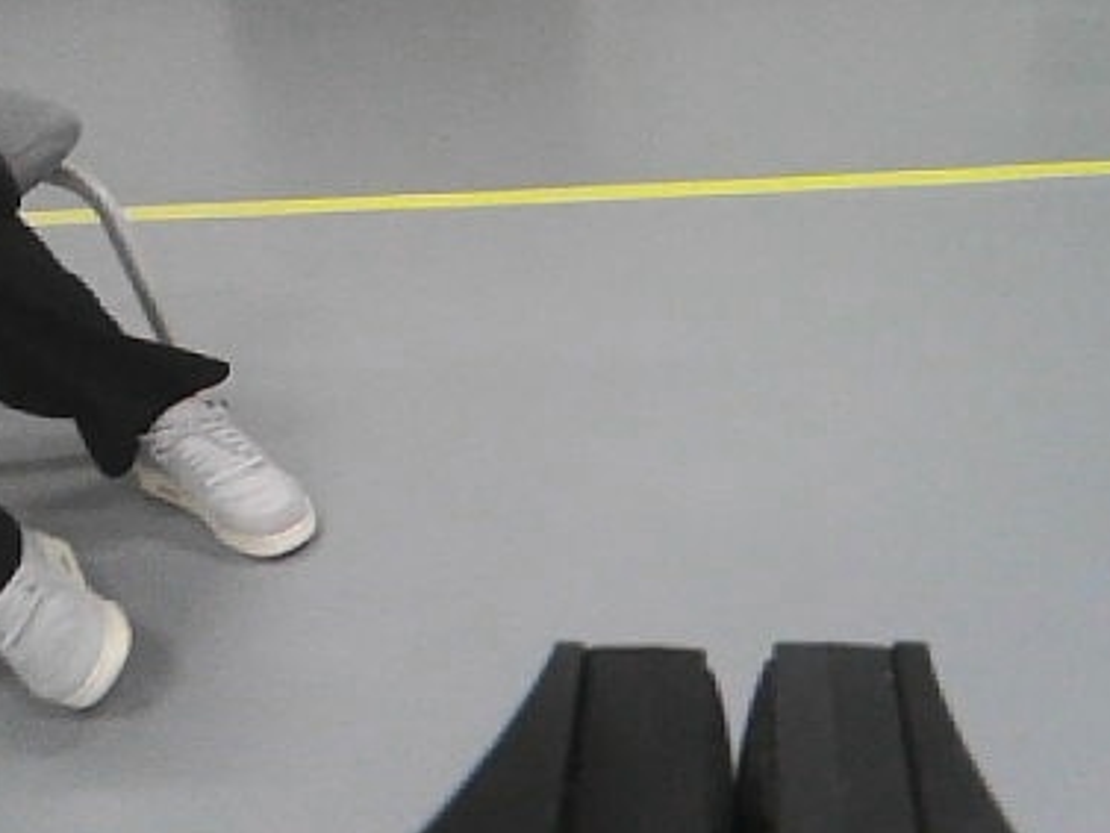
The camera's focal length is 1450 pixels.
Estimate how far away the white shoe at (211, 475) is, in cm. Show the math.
Real span ≈ 20.6 cm
Edge pixels: (159, 421), (285, 553)
Apparent span = sqrt((285 - 159)^2 + (553 - 421)^2) = 182 px
Distance = focal length * real span / apparent span = 1450 * 20.6 / 182 = 164.1 cm
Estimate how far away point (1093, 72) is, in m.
2.68
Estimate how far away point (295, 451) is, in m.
1.75
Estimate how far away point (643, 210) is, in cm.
227.5
